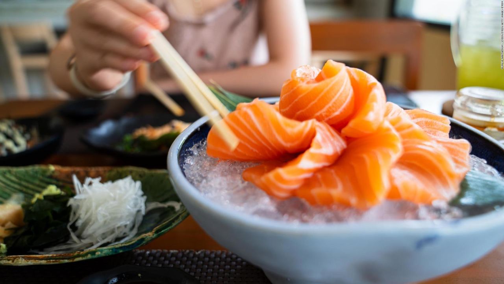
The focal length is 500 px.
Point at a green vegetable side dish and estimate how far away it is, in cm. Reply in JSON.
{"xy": [41, 222], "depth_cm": 40.5}
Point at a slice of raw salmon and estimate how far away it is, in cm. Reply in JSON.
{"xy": [262, 133], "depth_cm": 31.2}
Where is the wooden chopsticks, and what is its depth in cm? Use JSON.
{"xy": [194, 88], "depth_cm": 34.3}
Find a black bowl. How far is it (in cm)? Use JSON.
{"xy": [126, 127], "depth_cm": 69.1}
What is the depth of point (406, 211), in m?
0.284
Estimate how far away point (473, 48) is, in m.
0.665
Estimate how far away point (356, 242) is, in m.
0.259
